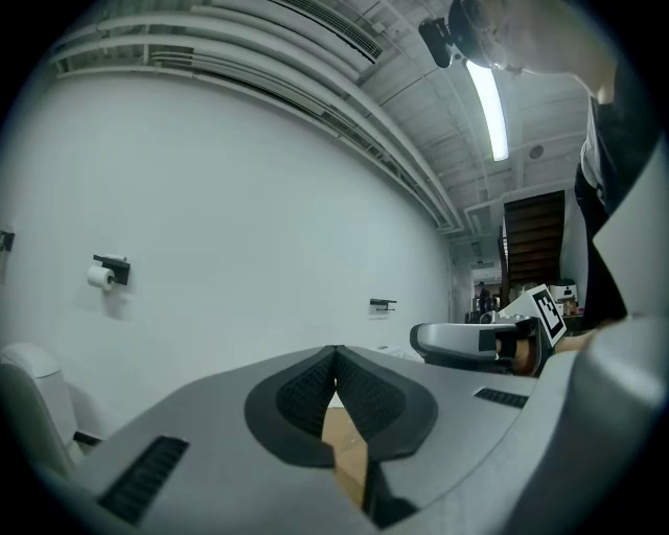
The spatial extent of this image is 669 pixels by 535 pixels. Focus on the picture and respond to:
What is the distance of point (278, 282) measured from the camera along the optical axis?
34.30 inches

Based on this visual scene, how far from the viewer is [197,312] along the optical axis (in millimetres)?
601

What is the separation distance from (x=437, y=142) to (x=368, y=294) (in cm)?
198.0

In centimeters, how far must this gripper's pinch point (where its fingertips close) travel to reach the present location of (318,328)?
94.6

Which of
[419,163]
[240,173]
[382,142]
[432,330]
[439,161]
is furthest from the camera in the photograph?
[439,161]

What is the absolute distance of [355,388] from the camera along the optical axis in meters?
0.08

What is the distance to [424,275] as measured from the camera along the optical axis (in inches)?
82.99

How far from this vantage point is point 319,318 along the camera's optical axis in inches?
39.48

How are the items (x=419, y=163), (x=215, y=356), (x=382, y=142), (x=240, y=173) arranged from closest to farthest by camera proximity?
1. (x=215, y=356)
2. (x=240, y=173)
3. (x=382, y=142)
4. (x=419, y=163)

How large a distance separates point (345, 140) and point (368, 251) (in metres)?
1.07

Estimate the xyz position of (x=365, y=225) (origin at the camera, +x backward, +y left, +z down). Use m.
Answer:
(-1.393, -0.301, -0.389)

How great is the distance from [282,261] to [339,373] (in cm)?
86.4

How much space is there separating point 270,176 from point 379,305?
133.5 cm

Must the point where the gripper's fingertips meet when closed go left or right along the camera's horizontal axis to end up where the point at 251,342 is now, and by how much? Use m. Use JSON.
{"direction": "left", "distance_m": 0.430}

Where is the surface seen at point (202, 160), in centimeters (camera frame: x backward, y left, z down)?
(-64.2, 73.3, -61.0)

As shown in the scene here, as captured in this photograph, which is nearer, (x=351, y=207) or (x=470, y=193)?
(x=351, y=207)

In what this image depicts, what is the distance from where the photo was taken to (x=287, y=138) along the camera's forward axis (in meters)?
1.00

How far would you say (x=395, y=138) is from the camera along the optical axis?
1314 mm

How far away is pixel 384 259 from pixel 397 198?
0.98 meters

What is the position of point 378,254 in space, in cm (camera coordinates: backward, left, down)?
(-146.8, -44.4, -12.9)

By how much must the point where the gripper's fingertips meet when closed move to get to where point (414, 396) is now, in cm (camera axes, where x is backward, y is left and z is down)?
(6.3, -2.4, -0.4)

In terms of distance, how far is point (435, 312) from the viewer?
2274mm

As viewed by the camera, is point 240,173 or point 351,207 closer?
point 240,173

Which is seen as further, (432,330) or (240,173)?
(240,173)

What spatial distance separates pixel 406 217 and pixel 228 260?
204.4 cm

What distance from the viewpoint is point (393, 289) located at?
5.095 ft

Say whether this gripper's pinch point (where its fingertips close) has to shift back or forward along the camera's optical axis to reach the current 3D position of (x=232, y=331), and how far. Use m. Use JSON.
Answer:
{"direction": "forward", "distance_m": 0.579}
